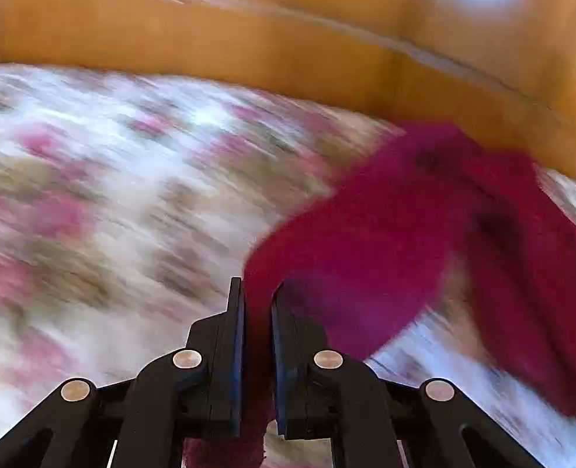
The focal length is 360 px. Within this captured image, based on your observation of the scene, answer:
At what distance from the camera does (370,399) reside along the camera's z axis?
0.069 metres

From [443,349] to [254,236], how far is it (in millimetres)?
207

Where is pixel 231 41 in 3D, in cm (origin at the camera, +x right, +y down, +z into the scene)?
(-9.1, -32.2, 53.8)

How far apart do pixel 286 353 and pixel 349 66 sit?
1.981ft

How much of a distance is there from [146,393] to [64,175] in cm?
33.5

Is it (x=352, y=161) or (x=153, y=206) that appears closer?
(x=153, y=206)

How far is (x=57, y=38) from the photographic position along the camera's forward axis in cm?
48.1

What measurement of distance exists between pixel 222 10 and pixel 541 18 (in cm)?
62.7

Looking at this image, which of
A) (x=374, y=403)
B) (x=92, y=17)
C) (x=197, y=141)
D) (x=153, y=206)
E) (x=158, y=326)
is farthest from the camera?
(x=92, y=17)

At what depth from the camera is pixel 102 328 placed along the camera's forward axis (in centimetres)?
22.8

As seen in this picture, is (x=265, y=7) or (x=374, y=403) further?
(x=265, y=7)

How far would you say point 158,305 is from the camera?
0.258 meters

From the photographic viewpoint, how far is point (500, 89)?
0.614m

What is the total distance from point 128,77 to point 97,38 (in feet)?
0.385

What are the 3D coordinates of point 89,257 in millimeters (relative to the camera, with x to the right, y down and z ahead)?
(-164, 22, 267)

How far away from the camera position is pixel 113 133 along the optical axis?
0.382 meters

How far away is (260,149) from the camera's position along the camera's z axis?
1.427ft

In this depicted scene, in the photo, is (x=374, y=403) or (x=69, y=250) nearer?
(x=374, y=403)

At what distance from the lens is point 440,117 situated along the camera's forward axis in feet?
2.169

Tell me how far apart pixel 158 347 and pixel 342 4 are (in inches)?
21.99

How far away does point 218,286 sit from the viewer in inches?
11.44

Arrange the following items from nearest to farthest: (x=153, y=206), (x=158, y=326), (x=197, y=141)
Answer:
(x=158, y=326)
(x=153, y=206)
(x=197, y=141)

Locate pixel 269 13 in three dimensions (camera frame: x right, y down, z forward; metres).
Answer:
(-0.025, -0.357, 0.509)
